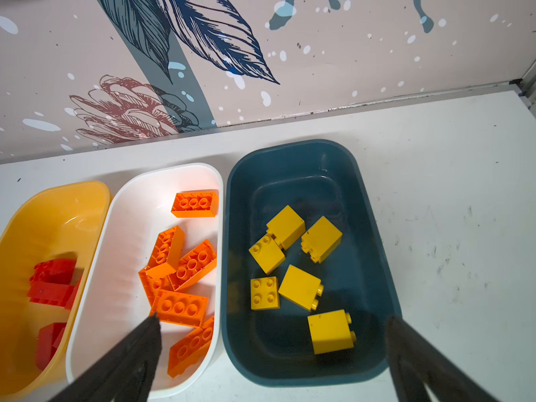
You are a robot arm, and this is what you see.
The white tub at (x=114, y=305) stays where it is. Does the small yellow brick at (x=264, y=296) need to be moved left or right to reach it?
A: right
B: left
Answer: B
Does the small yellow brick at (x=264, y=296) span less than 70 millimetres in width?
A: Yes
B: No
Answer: A
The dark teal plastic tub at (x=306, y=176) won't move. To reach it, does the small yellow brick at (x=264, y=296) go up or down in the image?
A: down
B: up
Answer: B
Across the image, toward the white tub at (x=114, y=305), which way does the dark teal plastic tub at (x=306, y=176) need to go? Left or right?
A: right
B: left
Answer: B
